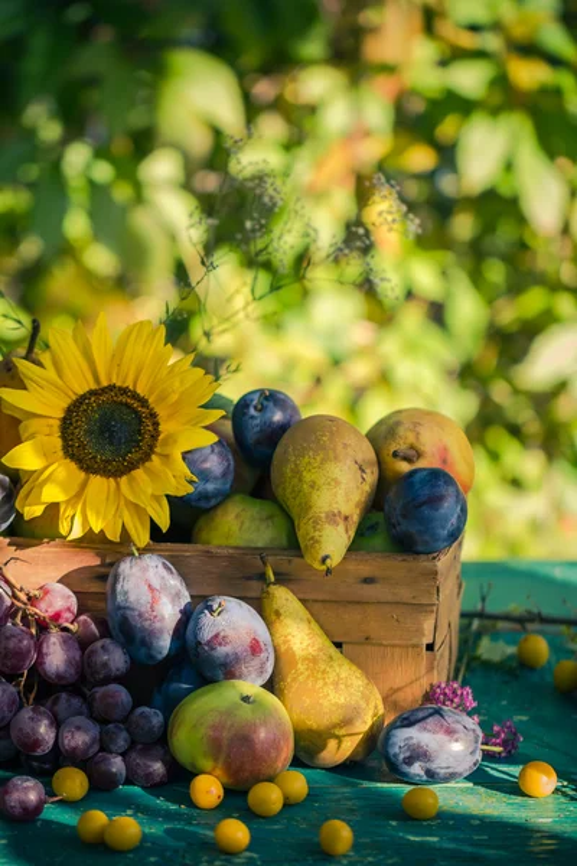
[request] Tell me if the blue-purple plum at (147, 608) would slide into a 4 inches opening without touching the sides.
Options: No | Yes
[reply] Yes
[request] Depth reading at the purple plum at (230, 641)?
Options: 132 inches | 33 inches | 17 inches | 66 inches
[reply] 33 inches
[request] I'm wondering whether the purple plum at (230, 641) is less wide than 2.3 inches.
Options: No | Yes
[reply] Yes
